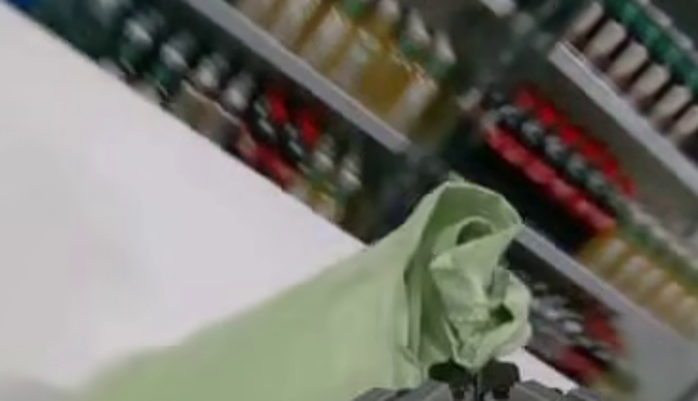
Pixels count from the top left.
lens-to-spot at pixel (164, 299) distance: 41cm
Euclidean distance the spot at pixel (335, 90) to the spot at pixel (542, 230): 59cm
viewer distance to the spot at pixel (674, 384): 157cm
camera-to-spot at pixel (674, 325) distance: 155cm
further back: the spot at pixel (609, 392) or the spot at pixel (548, 27): the spot at pixel (609, 392)
camera-to-spot at pixel (335, 90) distance: 130cm
camera depth of the spot at pixel (542, 230): 145cm
straight-line distance the spot at pixel (674, 325) to the spot at pixel (548, 27): 90cm
